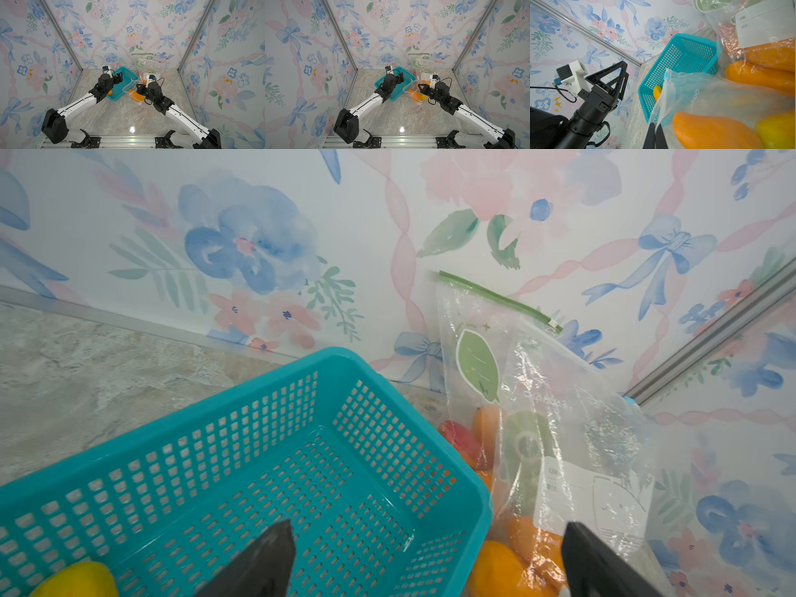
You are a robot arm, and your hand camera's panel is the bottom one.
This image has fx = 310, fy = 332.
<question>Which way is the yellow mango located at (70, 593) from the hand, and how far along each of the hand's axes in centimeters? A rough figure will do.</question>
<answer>left: 24 cm / down: 13 cm / forward: 5 cm</answer>
